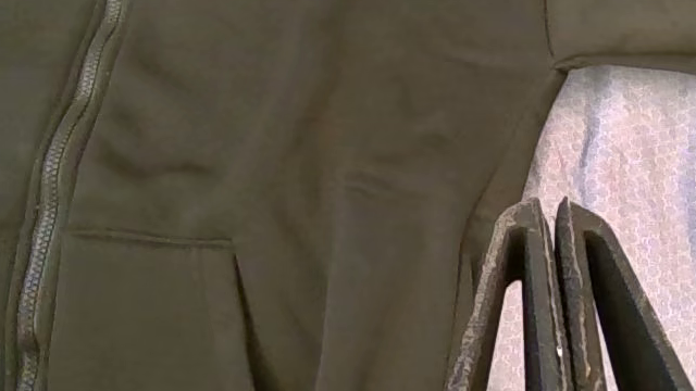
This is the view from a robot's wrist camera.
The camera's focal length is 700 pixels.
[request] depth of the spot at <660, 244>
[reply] Approximately 353 mm
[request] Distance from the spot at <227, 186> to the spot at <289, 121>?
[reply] Approximately 50 mm
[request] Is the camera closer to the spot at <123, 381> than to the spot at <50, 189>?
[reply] Yep
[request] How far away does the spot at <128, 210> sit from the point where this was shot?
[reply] Approximately 396 mm
